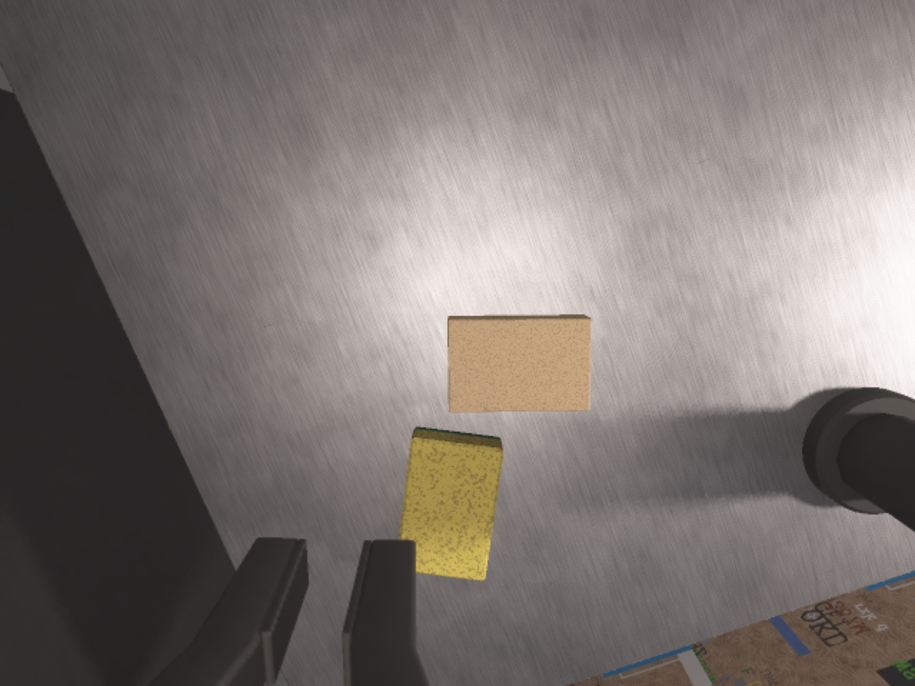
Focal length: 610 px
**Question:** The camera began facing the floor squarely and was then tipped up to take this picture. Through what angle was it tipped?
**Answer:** 9°

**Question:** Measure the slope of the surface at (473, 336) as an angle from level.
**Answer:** 0°

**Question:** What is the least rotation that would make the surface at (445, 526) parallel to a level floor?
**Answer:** 0°

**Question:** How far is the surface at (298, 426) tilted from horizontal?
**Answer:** 0°

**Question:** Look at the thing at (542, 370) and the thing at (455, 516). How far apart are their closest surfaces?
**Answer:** 2.0 cm

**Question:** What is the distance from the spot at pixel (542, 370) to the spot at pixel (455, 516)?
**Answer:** 11.9 cm

